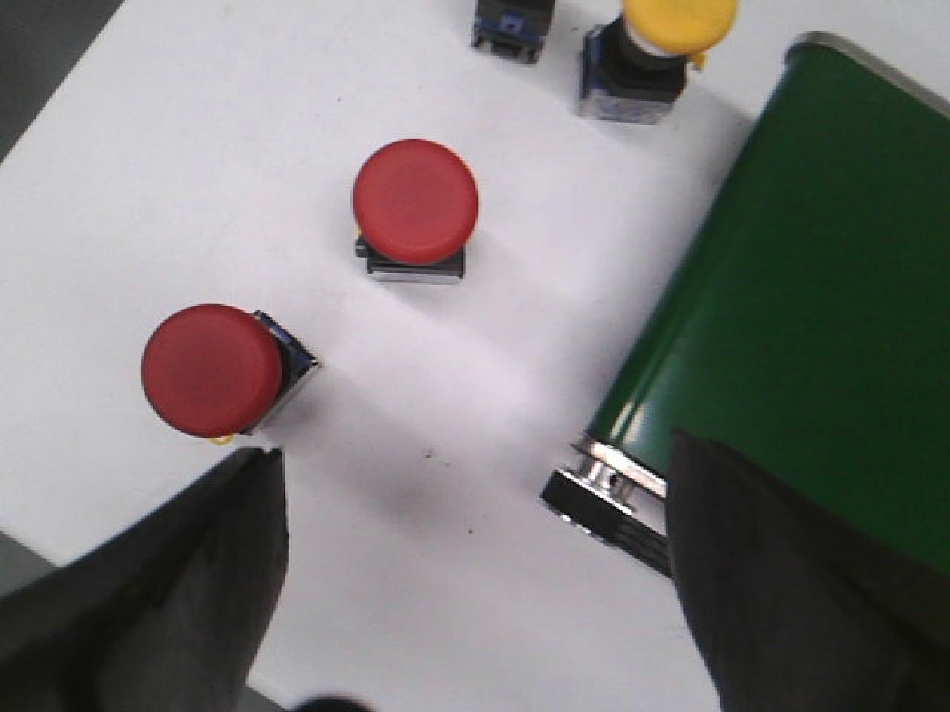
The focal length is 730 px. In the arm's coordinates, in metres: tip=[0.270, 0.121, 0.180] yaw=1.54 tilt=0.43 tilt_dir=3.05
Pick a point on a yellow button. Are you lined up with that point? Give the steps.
Yellow button: at (674, 25)
Spot straight below the gripper: (451, 441)
Error right in the picture ≈ 0.065 m
Error up in the picture ≈ 0.138 m
Picture right, in the arm's axes = (cos(yaw), sin(yaw)) = (cos(1.54), sin(1.54)) = (0.031, 1.000)
Picture up, in the arm's axes = (-sin(yaw), cos(yaw)) = (-1.000, 0.031)
Move = error right × picture right + error up × picture up = 0.065 × (0.031, 1.000) + 0.138 × (-1.000, 0.031) = (-0.136, 0.069) m
Goal = tip + move = (0.270, 0.121) + (-0.136, 0.069) = (0.134, 0.190) m
Distance to move = √((-0.136)² + 0.069²) = 0.153 m
Lined up (within 0.02 m)? 0.153 ≥ 0.02, so no
